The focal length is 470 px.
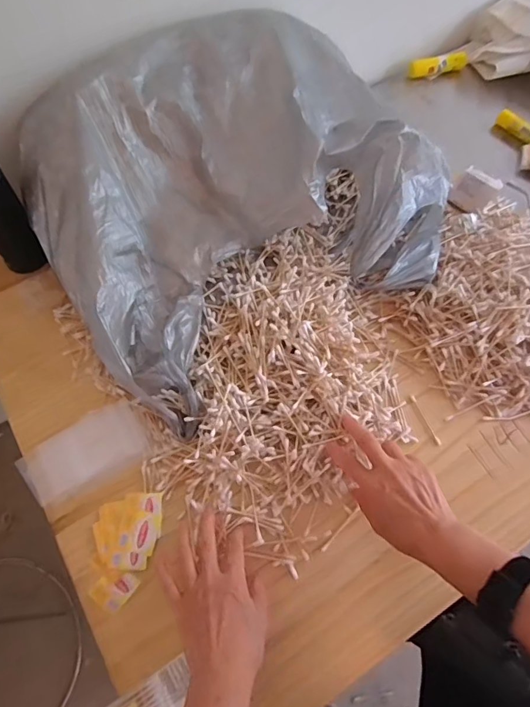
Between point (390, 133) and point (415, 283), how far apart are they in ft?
0.615

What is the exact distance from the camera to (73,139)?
1.790 ft

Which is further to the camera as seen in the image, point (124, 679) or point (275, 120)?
point (275, 120)

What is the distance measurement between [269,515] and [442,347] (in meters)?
0.301

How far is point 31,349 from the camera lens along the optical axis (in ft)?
2.047

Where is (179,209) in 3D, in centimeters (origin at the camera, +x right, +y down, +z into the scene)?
(-11.2, -18.9, 60.8)

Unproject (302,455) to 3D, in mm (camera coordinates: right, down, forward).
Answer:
(43, 118, 539)

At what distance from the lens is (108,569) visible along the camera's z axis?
50.4 cm

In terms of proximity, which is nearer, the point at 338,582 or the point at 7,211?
the point at 338,582

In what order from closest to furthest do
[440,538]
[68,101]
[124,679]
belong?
[440,538] → [124,679] → [68,101]

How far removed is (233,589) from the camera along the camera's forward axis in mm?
431

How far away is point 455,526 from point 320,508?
0.498 ft

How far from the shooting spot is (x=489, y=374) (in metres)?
0.586

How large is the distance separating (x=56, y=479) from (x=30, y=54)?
1311 mm

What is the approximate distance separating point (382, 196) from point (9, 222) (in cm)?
48.2

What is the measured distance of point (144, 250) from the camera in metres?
0.561

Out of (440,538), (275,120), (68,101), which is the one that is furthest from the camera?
(275,120)

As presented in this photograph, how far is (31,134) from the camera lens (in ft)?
1.894

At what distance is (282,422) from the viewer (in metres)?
0.553

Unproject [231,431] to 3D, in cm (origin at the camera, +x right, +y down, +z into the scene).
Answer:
(-3.9, 9.0, 53.7)

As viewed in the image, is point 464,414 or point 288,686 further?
point 464,414

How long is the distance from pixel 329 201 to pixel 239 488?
0.455 metres

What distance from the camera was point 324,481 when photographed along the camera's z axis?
1.757ft
